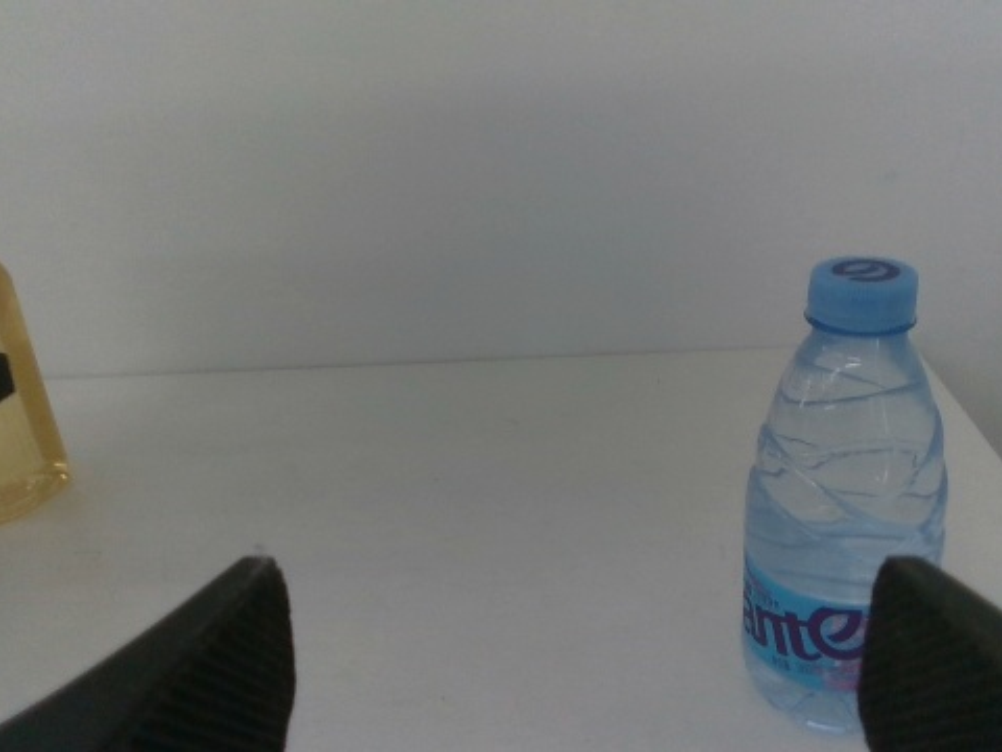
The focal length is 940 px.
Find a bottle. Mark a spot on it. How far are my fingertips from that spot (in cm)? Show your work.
Where the fingertips would meet: at (580, 626), depth: about 11.9 cm
Bottle: at (846, 487), depth: about 28.9 cm
Forward = object depth - fingertip depth = 28.9 - 11.9 = 17.0 cm
Right of the fingertips: about 9.0 cm
Down from the fingertips: about 0.3 cm
Distance = sqrt(forward^2 + right^2 + down^2) = sqrt(17.0^2 + 9.0^2 + 0.3^2) = 19.2 cm
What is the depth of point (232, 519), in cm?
47.1
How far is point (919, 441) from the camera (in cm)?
28.8
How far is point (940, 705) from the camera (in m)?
0.10
